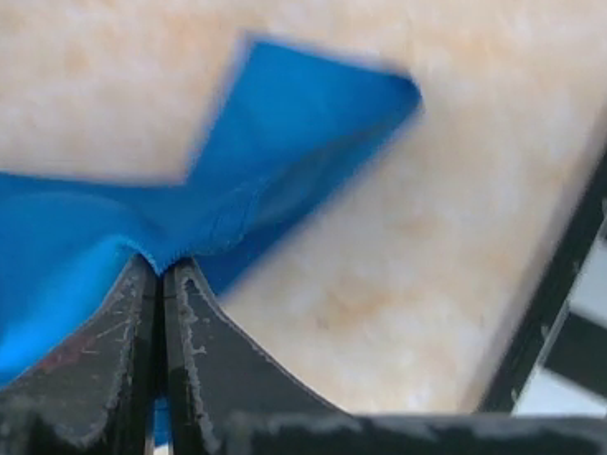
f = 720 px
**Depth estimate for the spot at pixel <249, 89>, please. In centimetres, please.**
47 centimetres

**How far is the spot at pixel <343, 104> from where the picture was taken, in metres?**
0.45 metres

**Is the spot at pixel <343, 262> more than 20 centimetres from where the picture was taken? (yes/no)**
Yes

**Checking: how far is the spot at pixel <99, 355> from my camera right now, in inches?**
3 inches

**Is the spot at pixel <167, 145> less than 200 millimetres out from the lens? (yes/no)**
No

